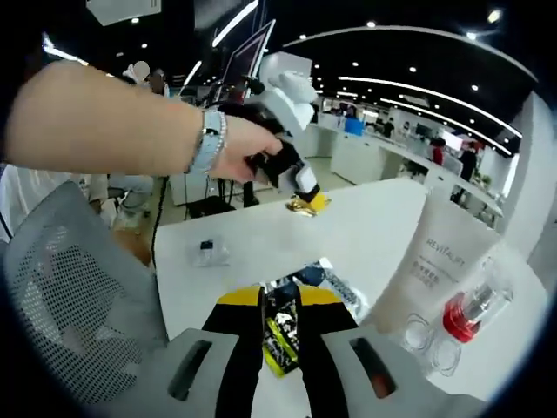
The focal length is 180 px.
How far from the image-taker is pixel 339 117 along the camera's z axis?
287.7 centimetres

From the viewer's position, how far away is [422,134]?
11.627 ft

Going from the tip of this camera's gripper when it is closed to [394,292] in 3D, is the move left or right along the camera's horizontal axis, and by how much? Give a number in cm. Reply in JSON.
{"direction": "right", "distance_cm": 7.1}

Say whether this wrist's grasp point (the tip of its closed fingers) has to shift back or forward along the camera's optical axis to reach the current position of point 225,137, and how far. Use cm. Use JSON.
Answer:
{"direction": "forward", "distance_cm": 2.5}

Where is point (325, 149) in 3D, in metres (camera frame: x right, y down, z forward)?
(0.942, -1.191, 3.661)

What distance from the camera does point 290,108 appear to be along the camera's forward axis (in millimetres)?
182

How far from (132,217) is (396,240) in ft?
5.364

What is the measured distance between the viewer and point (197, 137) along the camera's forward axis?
13.7 cm

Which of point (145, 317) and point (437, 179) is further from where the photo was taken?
point (437, 179)

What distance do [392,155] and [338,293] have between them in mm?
2995

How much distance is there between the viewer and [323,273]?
261 millimetres

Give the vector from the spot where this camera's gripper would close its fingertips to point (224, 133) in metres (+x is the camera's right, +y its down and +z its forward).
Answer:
(-0.061, -0.119, 0.021)

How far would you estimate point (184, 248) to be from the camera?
0.273 m

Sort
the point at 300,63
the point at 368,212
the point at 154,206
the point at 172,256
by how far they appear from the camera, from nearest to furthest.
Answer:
the point at 172,256 → the point at 368,212 → the point at 154,206 → the point at 300,63

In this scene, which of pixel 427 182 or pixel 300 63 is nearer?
pixel 427 182

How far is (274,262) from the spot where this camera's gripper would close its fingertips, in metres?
0.154

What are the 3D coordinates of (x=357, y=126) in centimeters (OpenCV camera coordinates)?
(124.3, -128.0, 258.9)

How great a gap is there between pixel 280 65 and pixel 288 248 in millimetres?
4478

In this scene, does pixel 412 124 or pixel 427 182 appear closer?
pixel 427 182

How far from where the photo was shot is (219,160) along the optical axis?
0.166 metres

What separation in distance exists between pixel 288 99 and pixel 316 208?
14.8cm

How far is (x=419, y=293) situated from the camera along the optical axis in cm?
8.6

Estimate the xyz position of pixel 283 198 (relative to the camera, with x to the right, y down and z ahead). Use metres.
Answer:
(0.035, -0.090, 2.084)

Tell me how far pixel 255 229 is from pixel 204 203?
1.359 m

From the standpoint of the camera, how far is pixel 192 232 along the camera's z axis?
1.020 feet

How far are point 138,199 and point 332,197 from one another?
4.305 feet

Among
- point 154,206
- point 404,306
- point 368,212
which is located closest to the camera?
point 404,306
